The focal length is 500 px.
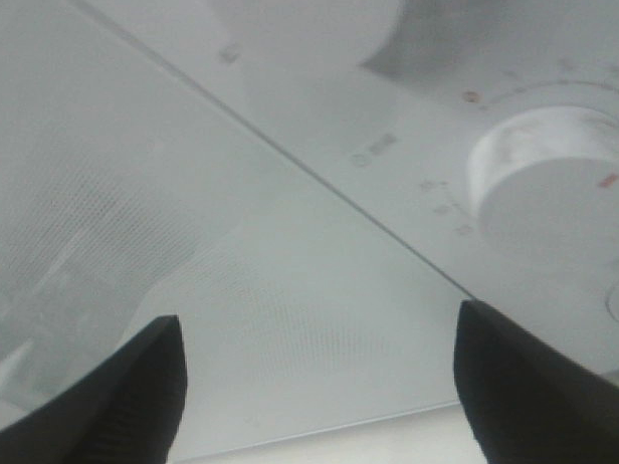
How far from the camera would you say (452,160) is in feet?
0.404

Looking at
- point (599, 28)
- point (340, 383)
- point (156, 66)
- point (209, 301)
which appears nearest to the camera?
point (599, 28)

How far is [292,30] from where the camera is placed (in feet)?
0.296

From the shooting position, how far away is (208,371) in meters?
0.241

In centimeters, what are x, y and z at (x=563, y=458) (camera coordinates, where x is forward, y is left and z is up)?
(7.2, -3.5, -3.1)

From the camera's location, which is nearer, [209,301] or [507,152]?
[507,152]

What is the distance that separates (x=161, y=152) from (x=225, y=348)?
0.358ft

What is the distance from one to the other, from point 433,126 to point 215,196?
0.221 feet

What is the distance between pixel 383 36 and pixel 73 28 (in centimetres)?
7.4

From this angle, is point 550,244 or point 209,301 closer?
point 550,244

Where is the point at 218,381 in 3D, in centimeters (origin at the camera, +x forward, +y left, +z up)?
(24.7, 4.4, -7.2)

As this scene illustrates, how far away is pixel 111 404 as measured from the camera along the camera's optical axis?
82mm

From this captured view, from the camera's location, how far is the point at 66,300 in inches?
8.48

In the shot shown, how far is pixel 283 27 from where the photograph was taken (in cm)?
9.0

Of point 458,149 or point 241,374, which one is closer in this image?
point 458,149

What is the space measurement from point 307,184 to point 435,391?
0.386ft

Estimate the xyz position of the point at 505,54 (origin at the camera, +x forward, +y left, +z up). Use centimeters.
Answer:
(10.2, -4.0, 3.6)

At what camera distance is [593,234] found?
0.364ft

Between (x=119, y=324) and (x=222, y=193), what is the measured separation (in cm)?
10.9

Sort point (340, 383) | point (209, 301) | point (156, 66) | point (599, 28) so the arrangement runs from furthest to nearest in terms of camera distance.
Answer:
point (340, 383)
point (209, 301)
point (156, 66)
point (599, 28)

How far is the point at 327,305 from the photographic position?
0.181 metres

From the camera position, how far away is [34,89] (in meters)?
0.132

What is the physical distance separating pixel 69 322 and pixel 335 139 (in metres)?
0.168
